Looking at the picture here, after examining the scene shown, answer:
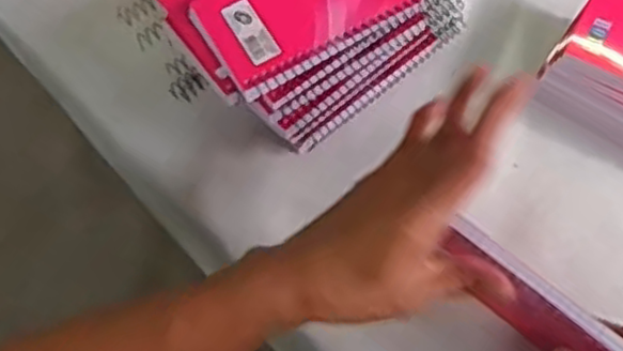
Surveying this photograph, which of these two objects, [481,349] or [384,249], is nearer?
[384,249]

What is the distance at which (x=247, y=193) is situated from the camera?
1.708 ft

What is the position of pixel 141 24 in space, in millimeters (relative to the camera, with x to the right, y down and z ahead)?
(-117, -105, 504)

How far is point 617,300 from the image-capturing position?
47.0 centimetres

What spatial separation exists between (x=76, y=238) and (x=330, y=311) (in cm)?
127.0

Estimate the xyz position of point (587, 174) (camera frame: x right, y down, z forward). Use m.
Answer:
(0.190, -0.001, 0.501)

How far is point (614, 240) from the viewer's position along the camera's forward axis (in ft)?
1.593

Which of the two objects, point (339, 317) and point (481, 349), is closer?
point (339, 317)

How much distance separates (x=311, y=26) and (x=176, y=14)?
0.094 m

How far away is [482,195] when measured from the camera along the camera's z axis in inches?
19.93

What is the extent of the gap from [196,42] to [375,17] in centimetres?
11.8

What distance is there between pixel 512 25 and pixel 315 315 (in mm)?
315

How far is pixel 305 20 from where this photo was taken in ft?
1.541

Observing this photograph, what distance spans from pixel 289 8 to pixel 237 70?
5.6 cm

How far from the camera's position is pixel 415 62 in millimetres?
537

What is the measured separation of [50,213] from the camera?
156.4 cm

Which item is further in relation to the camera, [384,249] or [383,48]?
[383,48]

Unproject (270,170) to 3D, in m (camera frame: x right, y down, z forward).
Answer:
(-0.028, -0.004, 0.524)

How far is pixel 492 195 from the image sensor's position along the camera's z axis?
506 millimetres

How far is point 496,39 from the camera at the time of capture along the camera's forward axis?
0.571 metres

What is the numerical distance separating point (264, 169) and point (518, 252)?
18.2cm
